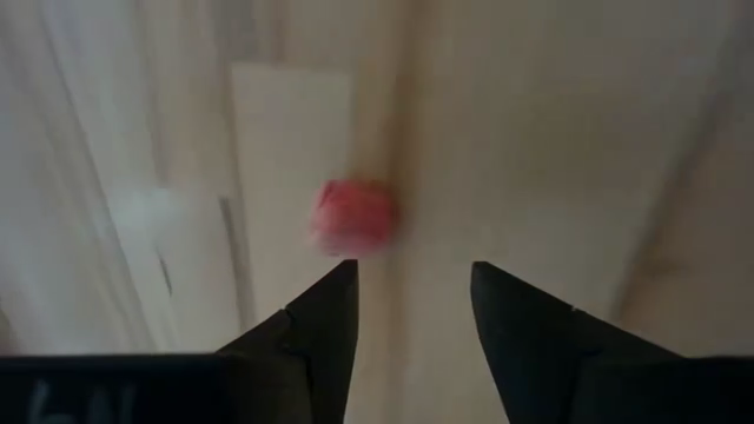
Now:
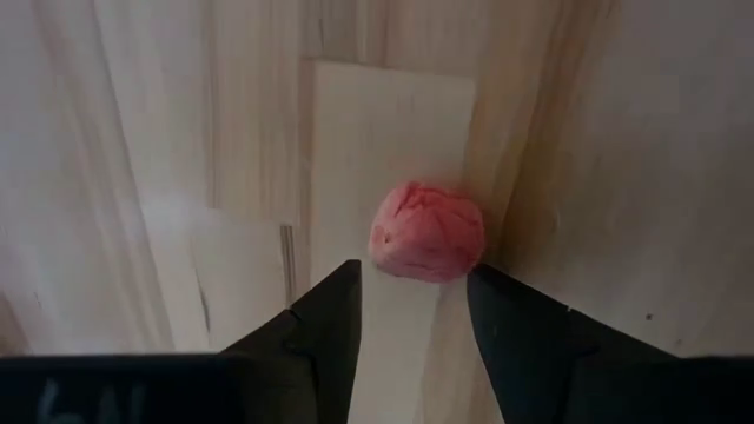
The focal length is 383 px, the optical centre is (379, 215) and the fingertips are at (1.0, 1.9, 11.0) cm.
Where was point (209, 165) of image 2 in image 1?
[158, 157]
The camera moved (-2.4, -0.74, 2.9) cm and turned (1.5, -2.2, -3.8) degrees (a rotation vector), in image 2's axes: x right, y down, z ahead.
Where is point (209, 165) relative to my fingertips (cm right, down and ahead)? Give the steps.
Same point in image 1: (158, 157)
Lens distortion: small
Corrected for the turn = (158, 157) rotated by (-1.5, 2.2, 3.8) degrees = (182, 155)
Shift in x = 182 − 209 = -27 px
Pixels from centre = 182 − 379 = -197 px
Depth = (focal length × move right − pixels from centre × move ahead) / shift = (383 × (-2.4) − (-197) × 2.9) / (-27) = (-919.2 − (-571.3)) / (-27) = -347.9 / (-27) = 12.9 cm
Right of the camera = (x − centre x) × depth / focal length = (209 − 379) × 12.9 / 383 = -5.7 cm
Down from the camera = (y − centre y) × depth / focal length = (165 − 215) × 12.9 / 383 = -1.7 cm
Offset = (right, down, depth) − fingertips = (-5.7, -1.7, 12.9) − (1.0, 1.9, 11.0) = (-6.7, -3.6, 1.9) cm
If I closed now, would that point be between the fingertips? no
